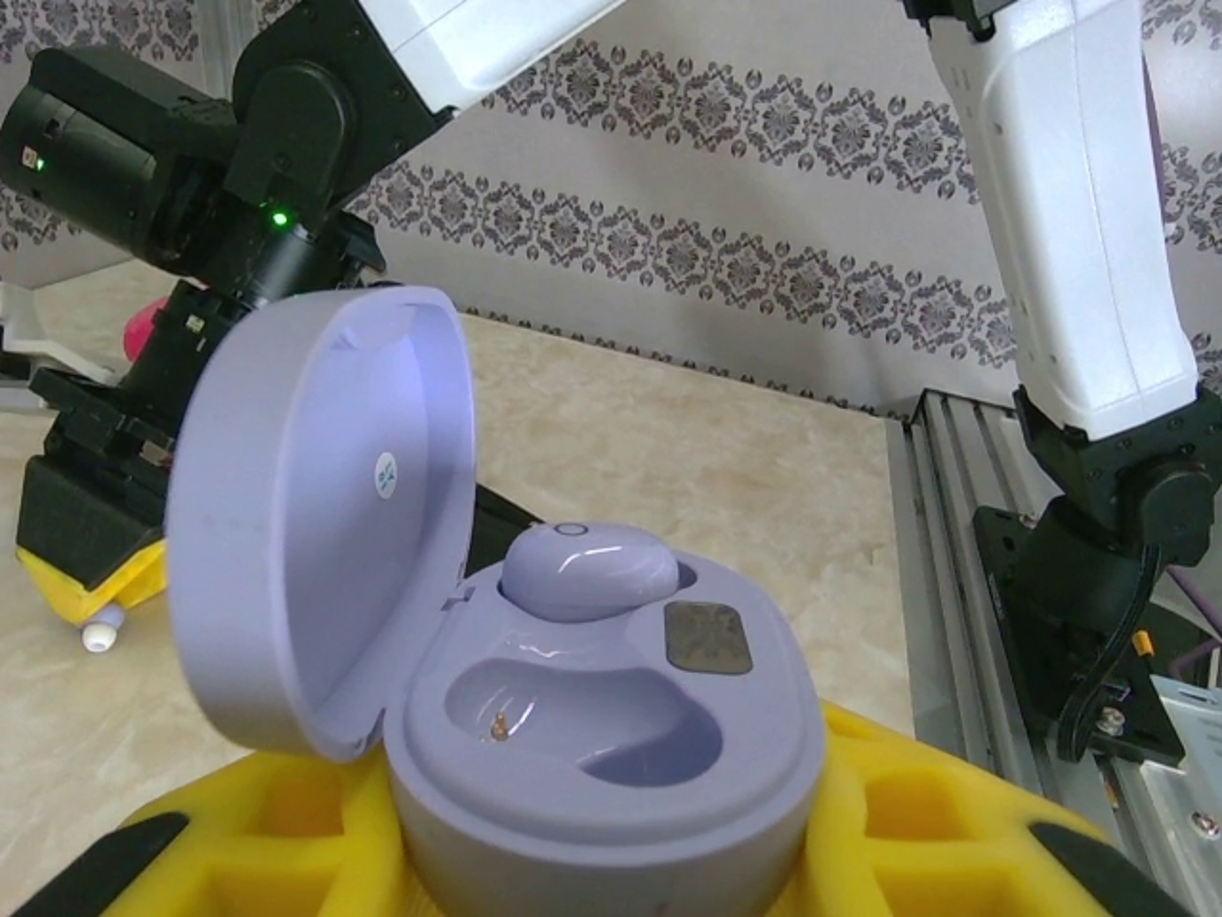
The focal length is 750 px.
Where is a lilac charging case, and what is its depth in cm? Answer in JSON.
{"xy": [621, 765], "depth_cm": 6.7}
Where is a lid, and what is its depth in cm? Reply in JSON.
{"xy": [319, 511], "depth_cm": 7.3}
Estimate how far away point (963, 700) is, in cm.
37.8
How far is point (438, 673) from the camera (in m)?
0.07
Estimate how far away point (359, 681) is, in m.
0.07
